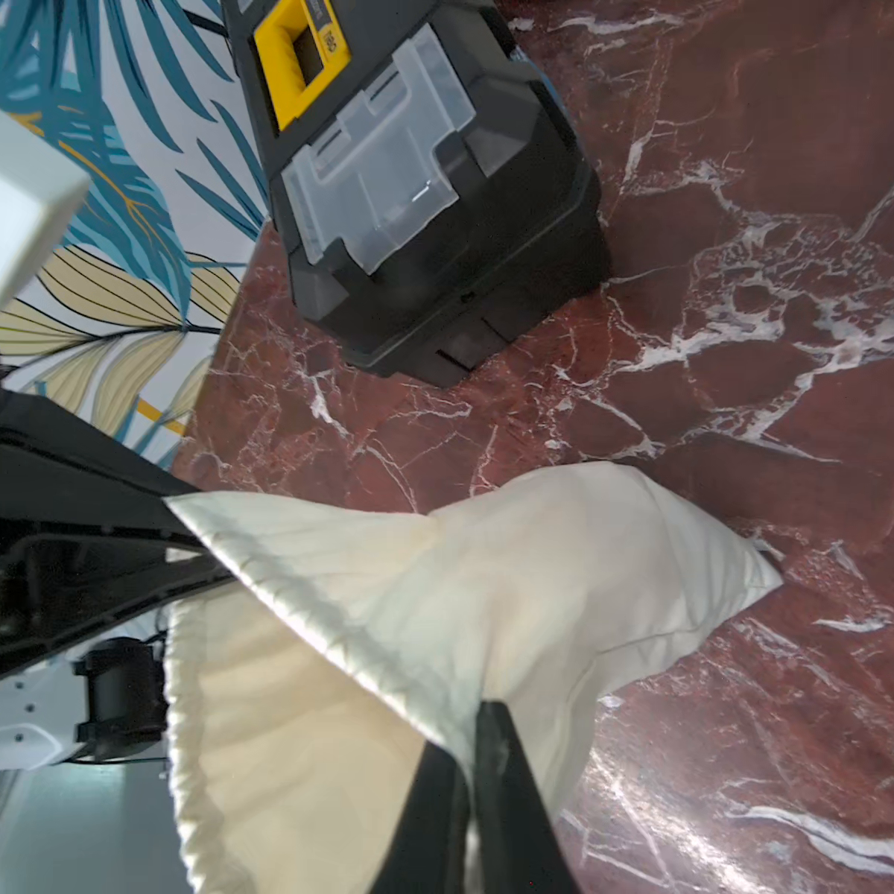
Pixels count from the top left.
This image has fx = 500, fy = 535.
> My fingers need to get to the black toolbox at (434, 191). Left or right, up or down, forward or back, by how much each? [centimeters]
2.2 centimeters to the left / 7.8 centimeters up / 24.7 centimeters forward.
